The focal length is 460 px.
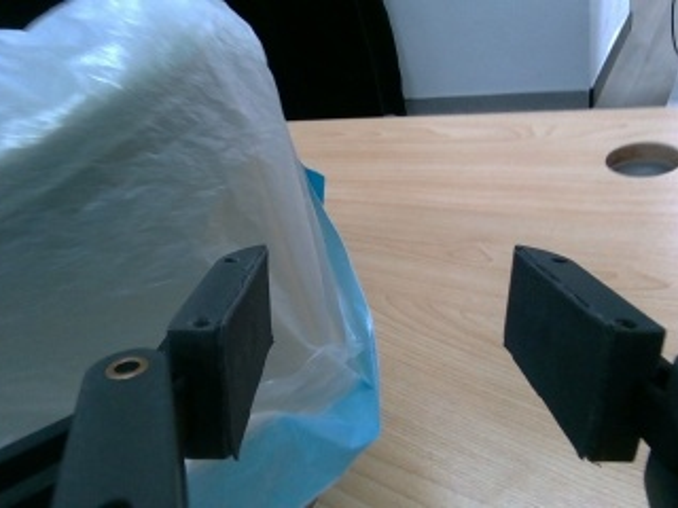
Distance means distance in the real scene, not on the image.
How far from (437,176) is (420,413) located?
0.232 metres

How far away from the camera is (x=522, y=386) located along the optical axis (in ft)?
0.754

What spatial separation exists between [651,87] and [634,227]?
1.690 metres

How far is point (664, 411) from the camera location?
0.216 ft

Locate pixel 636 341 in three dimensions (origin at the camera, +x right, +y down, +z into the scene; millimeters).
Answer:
(45, 13, 69)

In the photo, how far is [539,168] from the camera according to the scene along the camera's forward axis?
14.50 inches

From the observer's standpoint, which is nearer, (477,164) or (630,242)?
(630,242)

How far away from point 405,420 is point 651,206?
0.216m

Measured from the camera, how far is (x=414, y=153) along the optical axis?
452 mm

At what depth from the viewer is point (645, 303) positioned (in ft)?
0.797

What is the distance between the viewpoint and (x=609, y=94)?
164.5cm

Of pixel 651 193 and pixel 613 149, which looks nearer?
pixel 651 193

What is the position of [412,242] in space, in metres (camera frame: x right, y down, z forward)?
(0.055, -0.009, 0.346)

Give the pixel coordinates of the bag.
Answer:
(60,212)

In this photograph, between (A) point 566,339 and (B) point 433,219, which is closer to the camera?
(A) point 566,339

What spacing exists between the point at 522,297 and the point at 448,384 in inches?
6.18

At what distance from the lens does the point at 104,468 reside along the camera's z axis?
0.177 feet

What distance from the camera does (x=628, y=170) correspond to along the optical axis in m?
0.347
